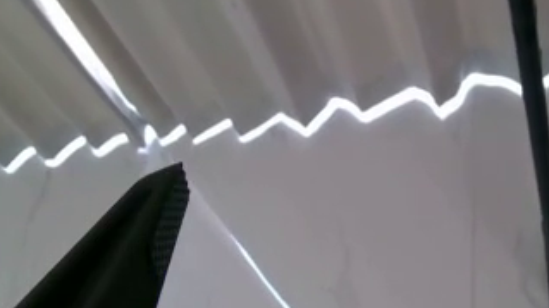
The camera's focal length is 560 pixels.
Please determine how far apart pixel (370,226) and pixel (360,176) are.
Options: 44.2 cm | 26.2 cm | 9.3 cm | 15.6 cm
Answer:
15.6 cm
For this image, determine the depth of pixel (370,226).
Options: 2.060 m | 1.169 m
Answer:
1.169 m
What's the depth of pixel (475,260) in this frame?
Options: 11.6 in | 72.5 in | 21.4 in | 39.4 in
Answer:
39.4 in
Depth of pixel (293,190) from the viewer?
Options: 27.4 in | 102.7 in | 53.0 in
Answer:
53.0 in
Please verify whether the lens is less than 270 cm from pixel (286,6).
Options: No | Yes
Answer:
Yes
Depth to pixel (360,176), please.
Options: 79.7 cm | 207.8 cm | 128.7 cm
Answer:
128.7 cm
